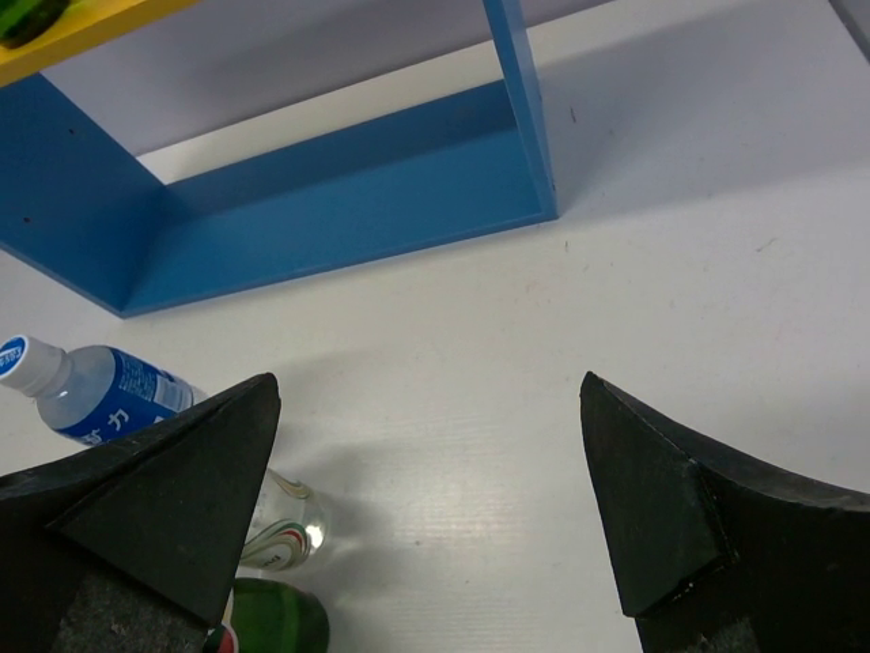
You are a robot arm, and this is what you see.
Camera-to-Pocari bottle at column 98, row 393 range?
0.326 meters.

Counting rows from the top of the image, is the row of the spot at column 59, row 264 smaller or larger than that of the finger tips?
Smaller.

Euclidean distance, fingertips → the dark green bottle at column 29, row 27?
0.393 meters.

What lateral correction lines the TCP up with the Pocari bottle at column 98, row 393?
Left by 0.210 meters.

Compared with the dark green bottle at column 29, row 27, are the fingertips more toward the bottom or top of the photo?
Bottom.

